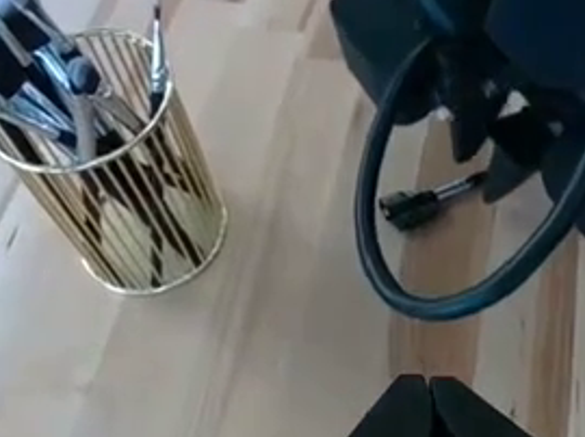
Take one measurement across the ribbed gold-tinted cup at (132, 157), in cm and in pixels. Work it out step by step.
Physical span ≈ 7.6 cm
Edge pixels: (54, 219), (187, 115)
Span in the image = √((187 − 54)² + (219 − 115)²) = 169 px
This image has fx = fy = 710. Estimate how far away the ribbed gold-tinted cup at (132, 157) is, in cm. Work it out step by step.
Depth = focal length × physical span ÷ span in the image = 710 × 7.6 ÷ 169 = 31.9 cm
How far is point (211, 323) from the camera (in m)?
0.347
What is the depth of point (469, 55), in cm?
24.3
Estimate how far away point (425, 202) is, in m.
0.371
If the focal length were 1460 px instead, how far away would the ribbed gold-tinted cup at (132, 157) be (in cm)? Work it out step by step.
Depth = focal length × physical span ÷ span in the image = 1460 × 7.6 ÷ 169 = 65.7 cm
